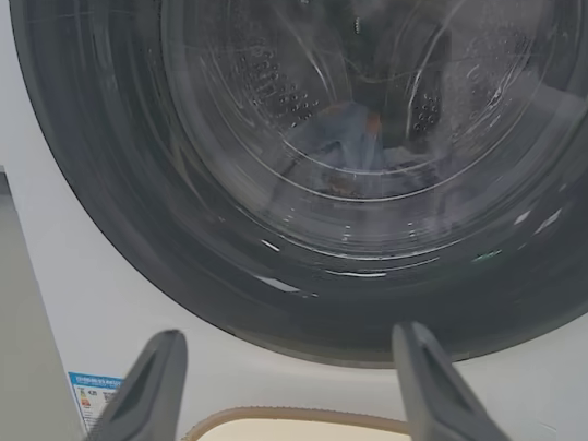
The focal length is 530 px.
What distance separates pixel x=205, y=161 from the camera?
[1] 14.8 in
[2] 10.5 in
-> 1
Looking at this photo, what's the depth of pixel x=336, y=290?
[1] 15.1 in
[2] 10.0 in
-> 1
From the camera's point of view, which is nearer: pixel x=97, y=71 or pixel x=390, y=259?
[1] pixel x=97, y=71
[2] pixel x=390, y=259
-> 1
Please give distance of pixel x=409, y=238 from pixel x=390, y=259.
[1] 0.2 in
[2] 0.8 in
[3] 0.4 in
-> 2
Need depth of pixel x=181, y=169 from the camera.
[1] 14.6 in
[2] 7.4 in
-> 1
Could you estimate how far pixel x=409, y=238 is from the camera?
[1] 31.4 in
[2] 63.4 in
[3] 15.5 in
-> 3
